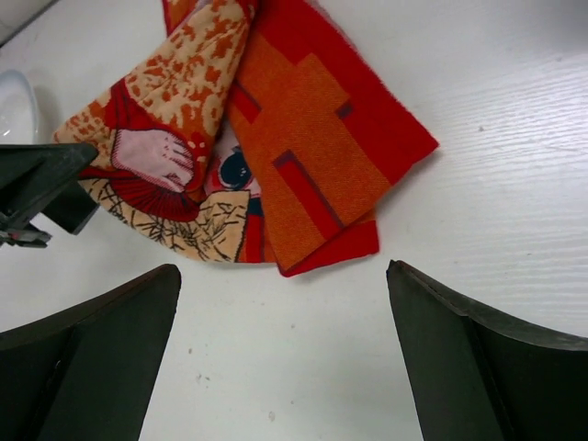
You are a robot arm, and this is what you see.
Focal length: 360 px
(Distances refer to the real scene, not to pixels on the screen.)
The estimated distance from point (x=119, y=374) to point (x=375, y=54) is 0.26 meters.
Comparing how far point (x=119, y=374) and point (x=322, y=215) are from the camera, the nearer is point (x=119, y=374).
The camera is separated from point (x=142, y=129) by 0.31 meters.
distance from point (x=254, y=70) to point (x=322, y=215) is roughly 0.13 meters
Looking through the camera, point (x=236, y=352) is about 0.33 meters away.
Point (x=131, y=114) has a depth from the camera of 0.30 meters.
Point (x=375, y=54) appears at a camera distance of 0.27 meters.
